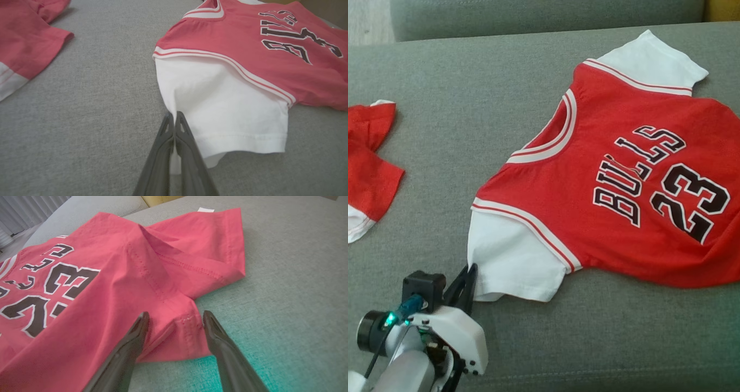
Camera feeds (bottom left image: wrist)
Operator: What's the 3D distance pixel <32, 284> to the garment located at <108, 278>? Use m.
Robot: 0.125 m
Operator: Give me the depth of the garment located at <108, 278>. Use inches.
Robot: 4.6 in
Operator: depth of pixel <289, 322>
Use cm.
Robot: 9.9 cm
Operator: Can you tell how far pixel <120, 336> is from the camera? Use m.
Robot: 0.101 m
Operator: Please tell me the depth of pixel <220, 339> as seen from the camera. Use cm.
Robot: 7.9 cm
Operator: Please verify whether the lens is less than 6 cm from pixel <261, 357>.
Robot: No
